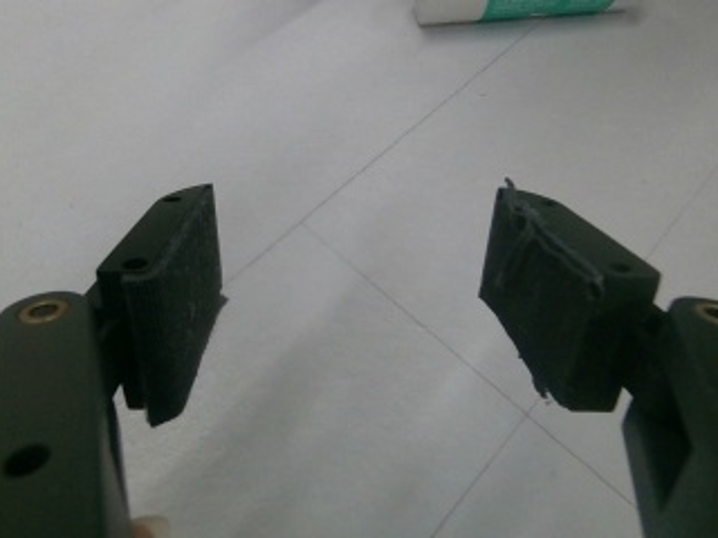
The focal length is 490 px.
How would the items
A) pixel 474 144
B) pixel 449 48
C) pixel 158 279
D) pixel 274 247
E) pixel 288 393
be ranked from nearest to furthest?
pixel 158 279
pixel 288 393
pixel 274 247
pixel 474 144
pixel 449 48

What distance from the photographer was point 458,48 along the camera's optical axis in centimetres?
21.3

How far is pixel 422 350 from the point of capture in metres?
0.150

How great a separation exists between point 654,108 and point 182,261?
7.83 inches

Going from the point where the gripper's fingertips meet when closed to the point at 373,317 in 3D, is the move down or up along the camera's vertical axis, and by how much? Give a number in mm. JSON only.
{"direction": "down", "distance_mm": 20}

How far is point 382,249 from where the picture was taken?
16.5cm

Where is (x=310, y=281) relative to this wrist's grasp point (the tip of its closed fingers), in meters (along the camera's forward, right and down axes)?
(0.051, -0.012, 0.009)

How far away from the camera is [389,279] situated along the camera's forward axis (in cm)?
16.0

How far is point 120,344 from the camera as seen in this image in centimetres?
7.7

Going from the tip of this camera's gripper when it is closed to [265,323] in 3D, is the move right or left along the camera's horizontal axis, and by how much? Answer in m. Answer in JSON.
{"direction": "left", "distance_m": 0.025}

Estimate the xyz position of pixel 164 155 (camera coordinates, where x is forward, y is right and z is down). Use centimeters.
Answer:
(17.9, -7.3, -4.3)

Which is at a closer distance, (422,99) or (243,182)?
(243,182)

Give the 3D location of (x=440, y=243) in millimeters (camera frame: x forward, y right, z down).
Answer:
(168, 27, -9)

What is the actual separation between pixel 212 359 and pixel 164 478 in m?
0.035

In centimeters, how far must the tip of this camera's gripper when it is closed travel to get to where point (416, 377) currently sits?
5.7

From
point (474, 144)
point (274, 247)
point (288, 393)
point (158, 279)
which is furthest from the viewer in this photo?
point (474, 144)

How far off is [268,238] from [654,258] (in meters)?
0.129

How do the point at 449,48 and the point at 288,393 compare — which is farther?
the point at 449,48

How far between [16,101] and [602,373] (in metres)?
0.225

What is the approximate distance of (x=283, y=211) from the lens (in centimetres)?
17.0

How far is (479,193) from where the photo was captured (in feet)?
0.584

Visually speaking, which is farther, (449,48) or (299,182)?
(449,48)

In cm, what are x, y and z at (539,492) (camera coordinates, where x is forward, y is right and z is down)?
(13.4, 4.8, 6.0)

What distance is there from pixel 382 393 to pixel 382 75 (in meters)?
0.132

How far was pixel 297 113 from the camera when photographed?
7.54 inches

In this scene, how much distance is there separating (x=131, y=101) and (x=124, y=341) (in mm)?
148

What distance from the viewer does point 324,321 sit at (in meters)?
0.152
